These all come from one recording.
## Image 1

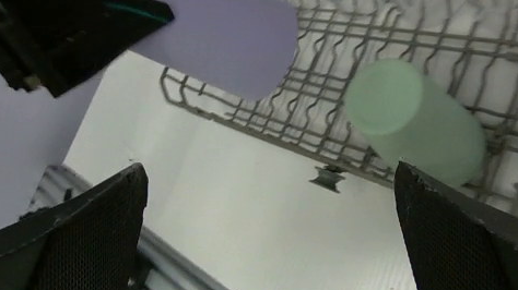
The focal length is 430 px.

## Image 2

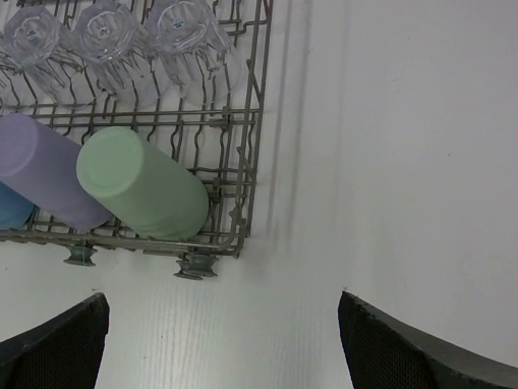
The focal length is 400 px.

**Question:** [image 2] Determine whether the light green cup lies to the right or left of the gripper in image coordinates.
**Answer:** left

